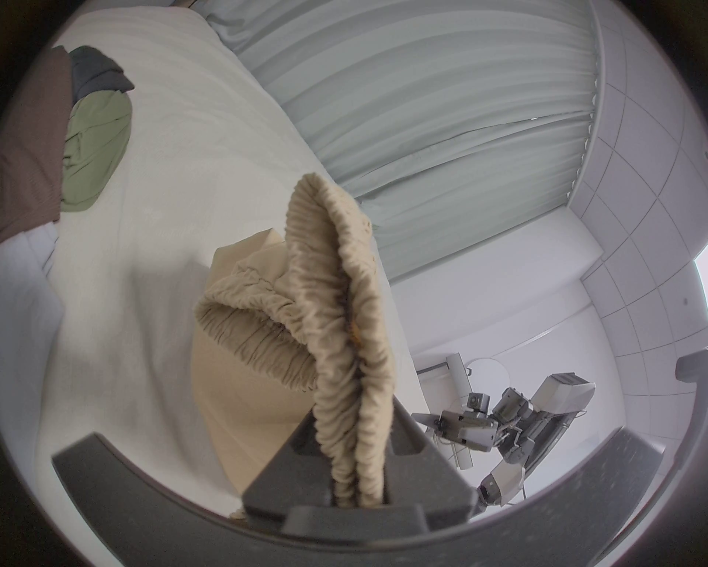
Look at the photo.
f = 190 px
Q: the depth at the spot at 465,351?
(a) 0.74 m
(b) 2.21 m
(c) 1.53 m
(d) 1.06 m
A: b
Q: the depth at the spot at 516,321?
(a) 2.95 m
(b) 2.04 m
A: b
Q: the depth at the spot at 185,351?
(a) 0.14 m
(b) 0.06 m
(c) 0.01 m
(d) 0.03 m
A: a
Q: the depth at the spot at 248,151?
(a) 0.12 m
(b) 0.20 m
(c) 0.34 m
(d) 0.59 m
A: c
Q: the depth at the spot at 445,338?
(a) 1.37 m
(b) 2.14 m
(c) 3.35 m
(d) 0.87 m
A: b
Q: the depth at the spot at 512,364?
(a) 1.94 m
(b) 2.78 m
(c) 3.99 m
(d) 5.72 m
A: a
